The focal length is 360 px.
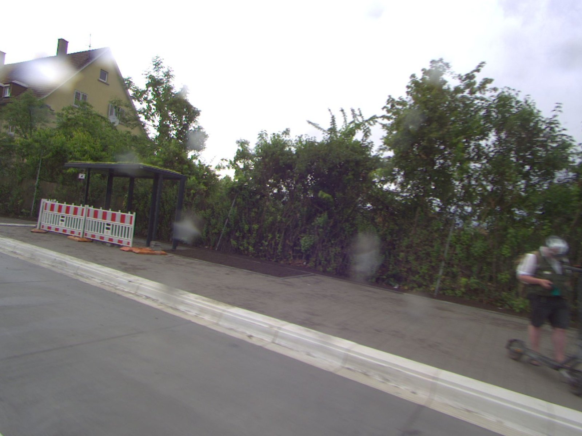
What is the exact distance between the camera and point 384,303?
7269mm

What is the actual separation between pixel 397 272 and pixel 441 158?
3.07 meters

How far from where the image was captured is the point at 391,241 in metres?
10.2

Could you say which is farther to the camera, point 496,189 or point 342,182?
point 342,182

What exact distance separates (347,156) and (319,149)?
105 centimetres

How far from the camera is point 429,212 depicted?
32.6 ft

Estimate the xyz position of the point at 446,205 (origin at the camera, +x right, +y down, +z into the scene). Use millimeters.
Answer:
(4259, -333, 9775)

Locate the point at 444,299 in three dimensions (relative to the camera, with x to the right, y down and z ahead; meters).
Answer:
(3.66, 1.88, 8.43)

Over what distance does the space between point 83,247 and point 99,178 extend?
9.20 m

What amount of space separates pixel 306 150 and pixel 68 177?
38.2 ft

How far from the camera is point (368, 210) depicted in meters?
11.8

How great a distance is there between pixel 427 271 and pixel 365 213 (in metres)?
3.51

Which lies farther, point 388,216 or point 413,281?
point 388,216

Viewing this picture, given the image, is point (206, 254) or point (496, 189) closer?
point (496, 189)

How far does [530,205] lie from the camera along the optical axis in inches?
328

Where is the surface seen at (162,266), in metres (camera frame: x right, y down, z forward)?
(-3.03, 1.12, 8.53)

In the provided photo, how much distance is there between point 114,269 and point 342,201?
7355mm

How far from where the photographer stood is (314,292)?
24.9 ft

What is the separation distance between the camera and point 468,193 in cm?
918

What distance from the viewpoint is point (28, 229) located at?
13227 millimetres

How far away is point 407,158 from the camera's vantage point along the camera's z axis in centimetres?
1008

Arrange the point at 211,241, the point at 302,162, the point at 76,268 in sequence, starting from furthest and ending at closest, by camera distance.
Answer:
the point at 211,241, the point at 302,162, the point at 76,268

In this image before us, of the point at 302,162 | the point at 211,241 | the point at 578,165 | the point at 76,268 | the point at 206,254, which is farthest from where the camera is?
the point at 211,241
